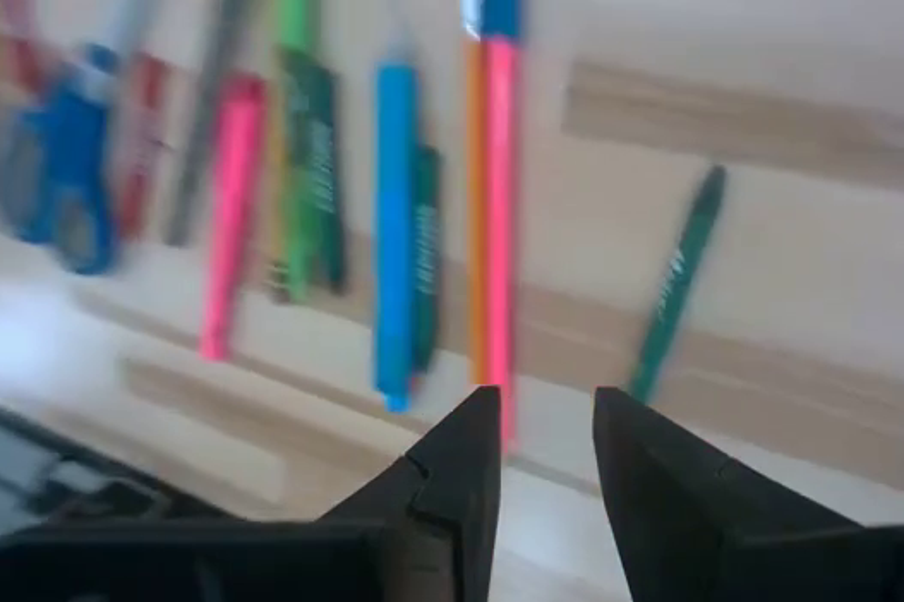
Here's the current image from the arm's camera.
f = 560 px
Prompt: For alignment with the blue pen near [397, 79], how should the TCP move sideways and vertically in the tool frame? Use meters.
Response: 0.044 meters left, then 0.063 meters up

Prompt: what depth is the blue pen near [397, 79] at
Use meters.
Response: Approximately 0.189 meters

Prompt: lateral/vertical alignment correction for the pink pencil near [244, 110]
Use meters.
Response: 0.107 meters left, then 0.053 meters up

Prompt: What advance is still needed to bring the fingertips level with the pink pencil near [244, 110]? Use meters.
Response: Approximately 0.132 meters

